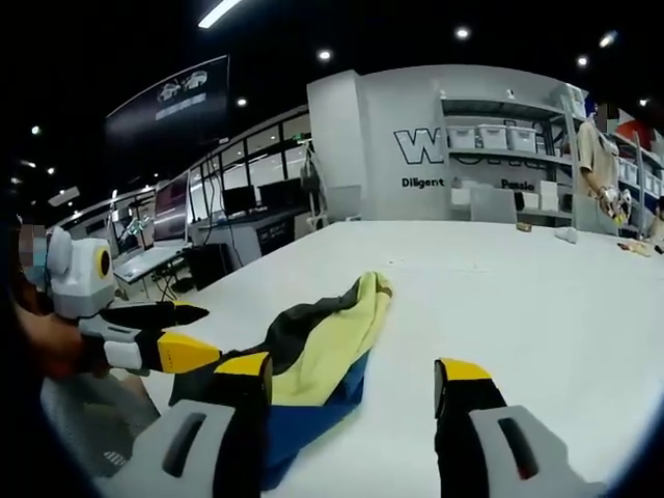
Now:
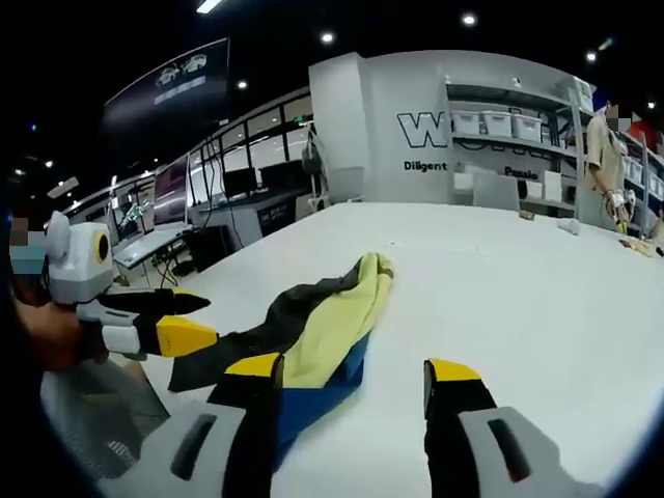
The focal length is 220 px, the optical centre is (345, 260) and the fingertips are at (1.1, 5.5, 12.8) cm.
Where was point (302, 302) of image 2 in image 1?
[301, 322]
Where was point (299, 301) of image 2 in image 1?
[298, 321]
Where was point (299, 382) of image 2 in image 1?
[298, 400]
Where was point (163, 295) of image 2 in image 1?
[164, 307]
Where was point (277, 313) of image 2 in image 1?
[277, 333]
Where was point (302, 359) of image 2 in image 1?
[302, 378]
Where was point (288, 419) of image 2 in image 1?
[287, 434]
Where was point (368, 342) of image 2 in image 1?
[368, 361]
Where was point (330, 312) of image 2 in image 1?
[329, 332]
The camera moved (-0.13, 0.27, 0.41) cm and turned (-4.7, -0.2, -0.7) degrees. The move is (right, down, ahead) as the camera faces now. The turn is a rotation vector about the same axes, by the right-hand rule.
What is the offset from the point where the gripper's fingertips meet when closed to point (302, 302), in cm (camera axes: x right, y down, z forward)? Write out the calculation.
In image 1: (301, 322)
Lens distortion: small
Without the rotation = (301, 322) rotated by (4.7, 0.2, 0.7) degrees = (302, 302)
Disparity in x = 302 − 302 = 0 px, too small to triangulate
Depth by eye ≈ 31.5 cm
Right of the camera ≈ -6.3 cm
Down from the camera ≈ 6.2 cm
Offset = (right, down, depth) − fingertips = (-6.3, 6.2, 31.5) − (1.1, 5.5, 12.8) = (-7.4, 0.7, 18.7) cm
If I closed now, would that point be between the fingertips? no
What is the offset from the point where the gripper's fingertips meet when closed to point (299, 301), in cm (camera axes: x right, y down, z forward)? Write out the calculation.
In image 1: (298, 321)
Lens distortion: small
Without the rotation = (298, 321) rotated by (4.7, 0.2, 0.7) degrees = (299, 301)
Disparity in x = 299 − 299 = 0 px, too small to triangulate
Depth by eye ≈ 31.5 cm
Right of the camera ≈ -6.8 cm
Down from the camera ≈ 6.1 cm
Offset = (right, down, depth) − fingertips = (-6.8, 6.1, 31.5) − (1.1, 5.5, 12.8) = (-7.9, 0.6, 18.7) cm
If I closed now, would that point be between the fingertips? no
